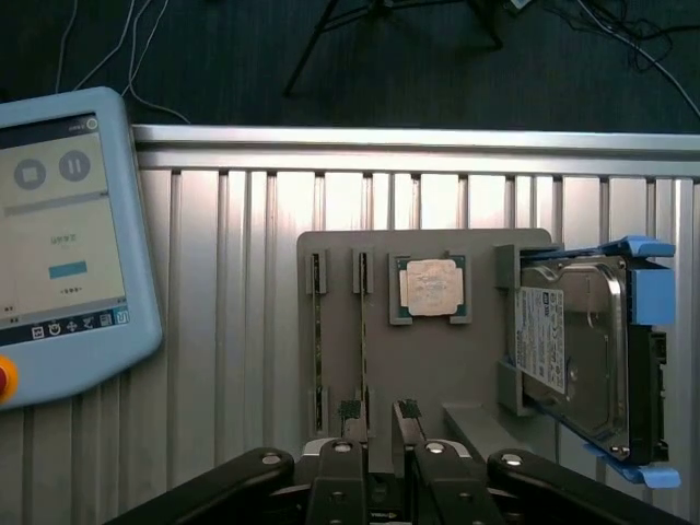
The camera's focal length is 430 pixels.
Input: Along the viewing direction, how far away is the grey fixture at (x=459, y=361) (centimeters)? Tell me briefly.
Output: Estimated at 34.8cm.
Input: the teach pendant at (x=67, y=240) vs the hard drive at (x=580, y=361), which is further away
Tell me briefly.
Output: The more distant is the teach pendant.
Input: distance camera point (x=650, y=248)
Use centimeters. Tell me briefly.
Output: It's 19.4cm away.
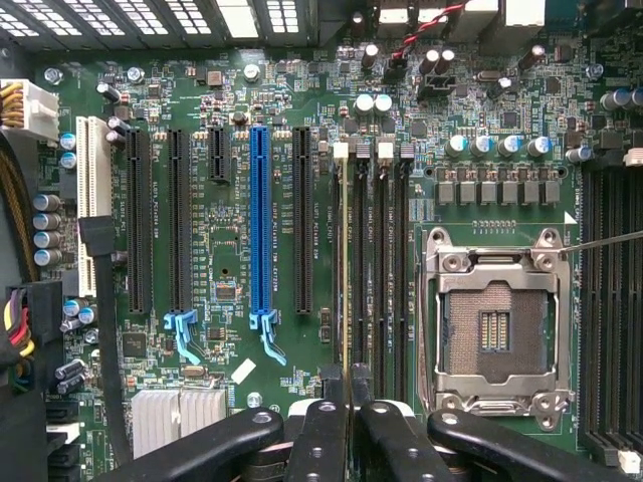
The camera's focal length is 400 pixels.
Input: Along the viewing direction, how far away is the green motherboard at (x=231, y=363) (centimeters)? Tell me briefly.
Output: Estimated at 20.1cm.
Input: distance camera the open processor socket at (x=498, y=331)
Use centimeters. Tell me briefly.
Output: It's 19.6cm away.
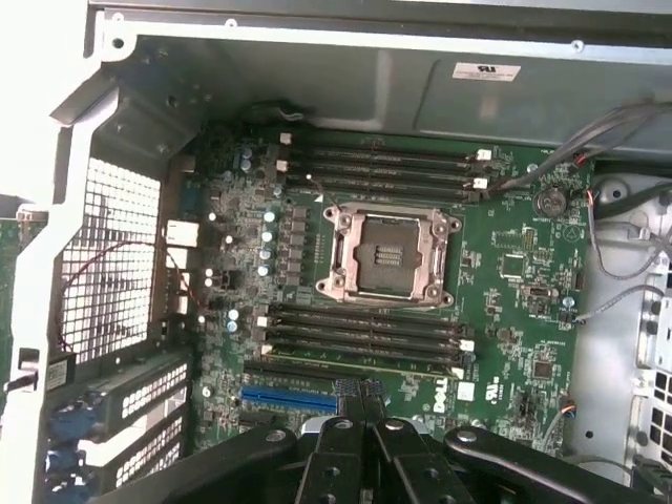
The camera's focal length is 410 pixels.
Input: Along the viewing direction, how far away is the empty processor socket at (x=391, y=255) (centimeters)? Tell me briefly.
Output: Estimated at 31.0cm.
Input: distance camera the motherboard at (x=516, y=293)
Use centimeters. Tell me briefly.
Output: It's 30.5cm away.
